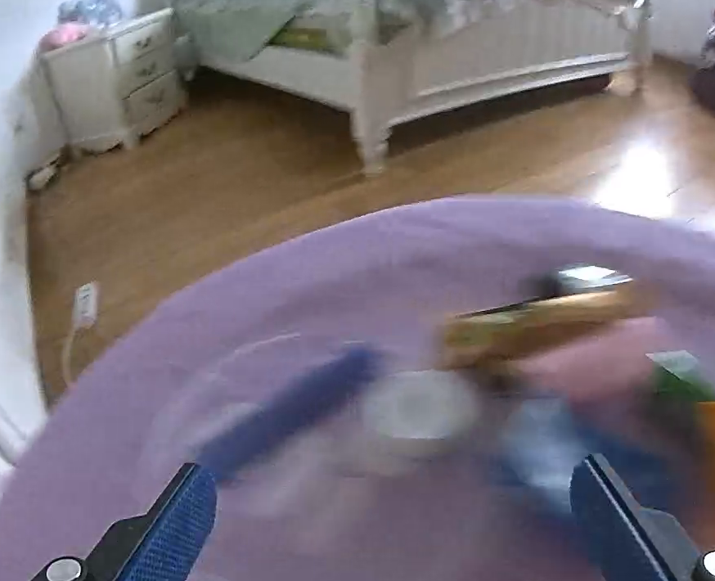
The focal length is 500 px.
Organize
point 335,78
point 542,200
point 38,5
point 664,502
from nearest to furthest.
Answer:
1. point 664,502
2. point 542,200
3. point 335,78
4. point 38,5

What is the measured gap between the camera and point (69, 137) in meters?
2.18

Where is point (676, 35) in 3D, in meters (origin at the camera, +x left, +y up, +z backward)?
(-2.124, 1.814, -2.610)

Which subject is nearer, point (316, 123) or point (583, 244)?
point (583, 244)

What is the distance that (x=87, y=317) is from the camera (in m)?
1.20

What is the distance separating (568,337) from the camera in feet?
0.68

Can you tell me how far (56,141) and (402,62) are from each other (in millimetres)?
1788

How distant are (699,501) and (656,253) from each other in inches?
6.82

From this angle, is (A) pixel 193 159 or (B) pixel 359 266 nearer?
(B) pixel 359 266

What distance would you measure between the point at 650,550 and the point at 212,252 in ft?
4.59

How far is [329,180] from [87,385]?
4.765ft

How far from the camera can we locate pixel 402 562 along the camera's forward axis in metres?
0.16

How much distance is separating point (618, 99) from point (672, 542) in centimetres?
270.0

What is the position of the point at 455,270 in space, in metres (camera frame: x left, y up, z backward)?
(-0.055, 0.012, -0.279)

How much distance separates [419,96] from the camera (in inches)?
62.00

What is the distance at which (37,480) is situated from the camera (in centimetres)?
20.2

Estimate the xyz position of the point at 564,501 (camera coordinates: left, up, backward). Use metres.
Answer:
(-0.072, -0.073, -0.153)

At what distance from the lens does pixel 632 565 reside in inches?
2.61

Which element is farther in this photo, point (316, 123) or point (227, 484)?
point (316, 123)

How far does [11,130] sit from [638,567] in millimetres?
2588

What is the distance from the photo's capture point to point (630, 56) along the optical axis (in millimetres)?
2200

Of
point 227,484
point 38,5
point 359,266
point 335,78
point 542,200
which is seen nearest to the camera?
point 227,484

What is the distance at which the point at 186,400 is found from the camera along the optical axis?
228 mm
